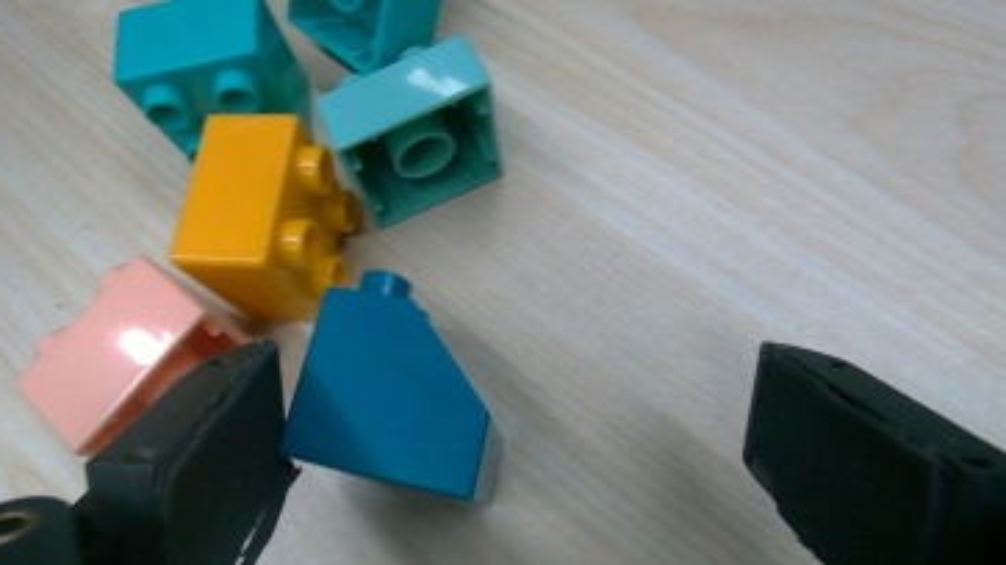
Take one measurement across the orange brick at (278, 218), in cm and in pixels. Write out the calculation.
Actual span ≈ 3.5 cm
Opposite edges: (188, 193), (346, 237)
Apparent span = √((346 - 188)² + (237 - 193)²) = 164 px
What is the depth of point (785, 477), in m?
0.083
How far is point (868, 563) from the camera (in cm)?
6.8
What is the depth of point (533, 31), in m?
0.152
